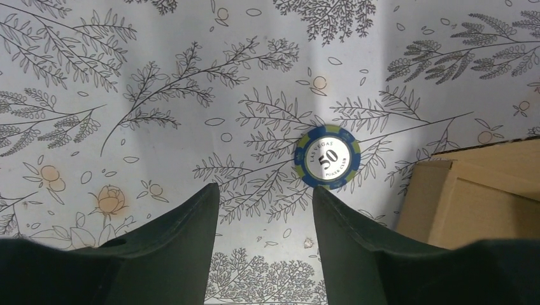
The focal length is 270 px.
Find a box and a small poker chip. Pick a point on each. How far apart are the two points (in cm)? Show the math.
Box: pixel (473, 197), depth ≈ 17.3 cm
Small poker chip: pixel (326, 152), depth ≈ 16.3 cm
Difference in the image plane ≈ 10.0 cm
Depth difference = 17.3 - 16.3 = 1.0 cm
Straight-line distance = sqrt(difference in the image plane^2 + depth difference^2) = sqrt(10.0^2 + 1.0^2) = 10.0 cm
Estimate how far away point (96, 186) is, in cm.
16.7
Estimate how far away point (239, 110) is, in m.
0.16
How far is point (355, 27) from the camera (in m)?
0.15
